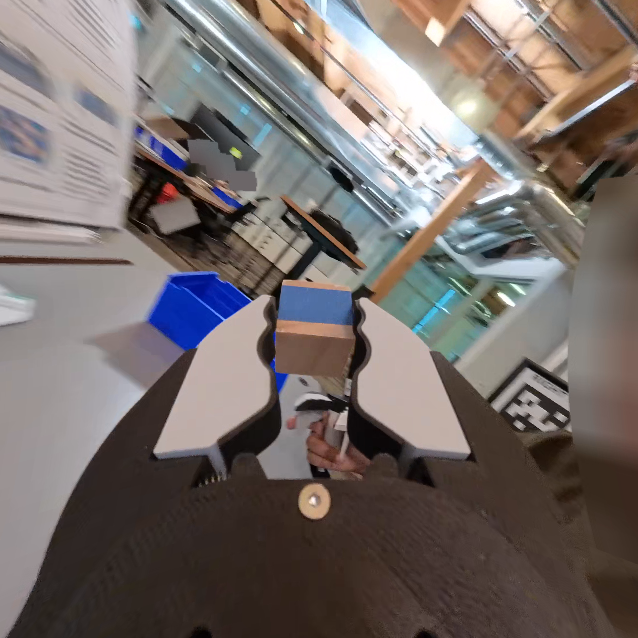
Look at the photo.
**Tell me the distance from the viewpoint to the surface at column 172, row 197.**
3.87m, roughly.

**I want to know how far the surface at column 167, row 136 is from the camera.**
About 2.35m.

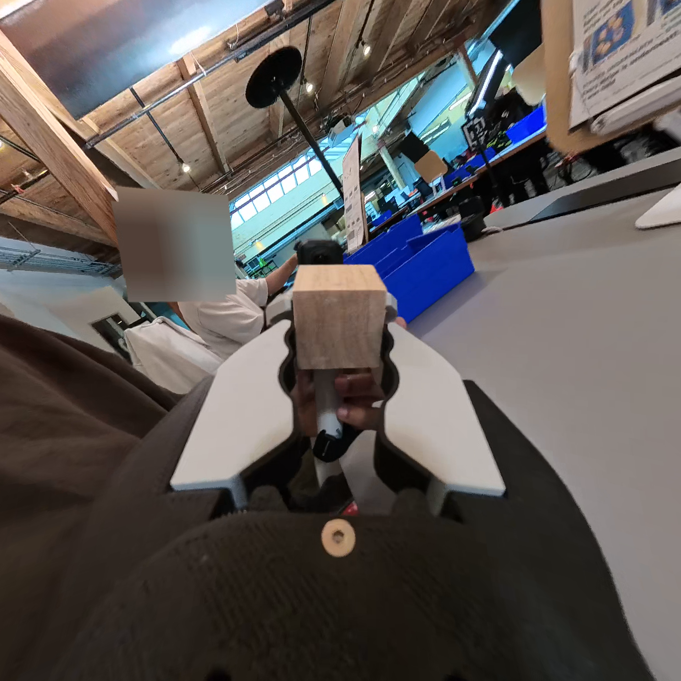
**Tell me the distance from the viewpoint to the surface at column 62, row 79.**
1.70m, roughly.

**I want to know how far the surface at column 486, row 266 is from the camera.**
About 0.56m.

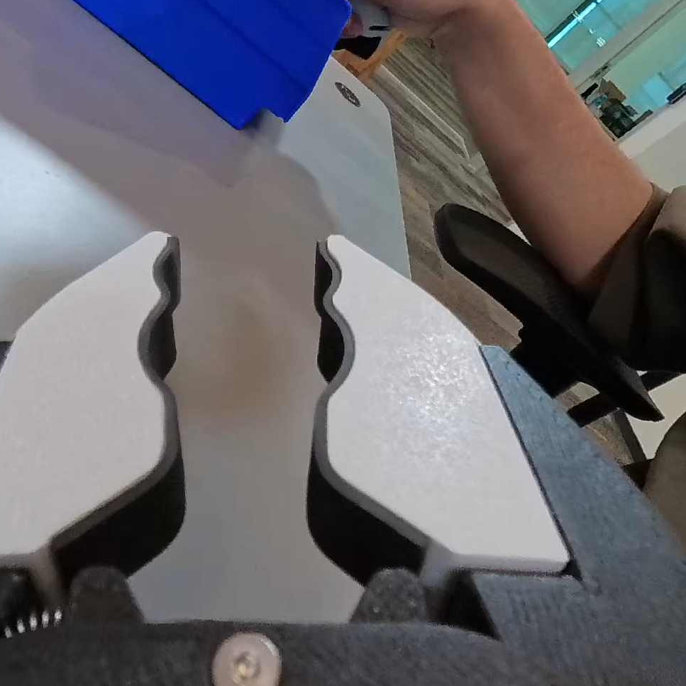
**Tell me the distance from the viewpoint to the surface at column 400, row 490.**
0.07m, roughly.

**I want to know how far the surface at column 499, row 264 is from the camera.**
About 0.40m.

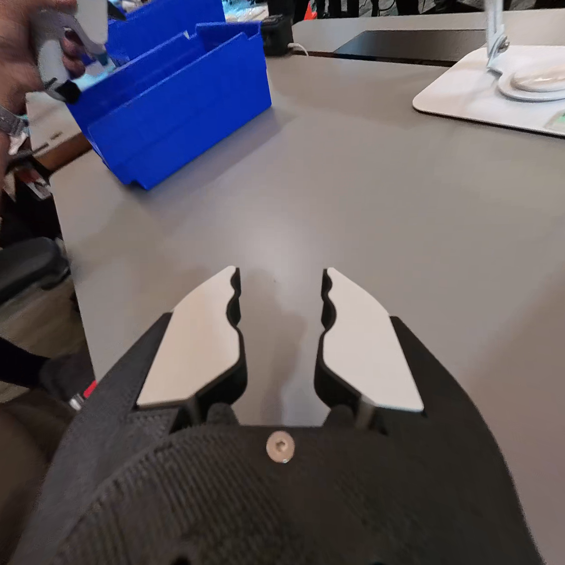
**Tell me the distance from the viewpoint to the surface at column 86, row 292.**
0.29m, roughly.

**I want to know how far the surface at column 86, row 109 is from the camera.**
About 0.41m.

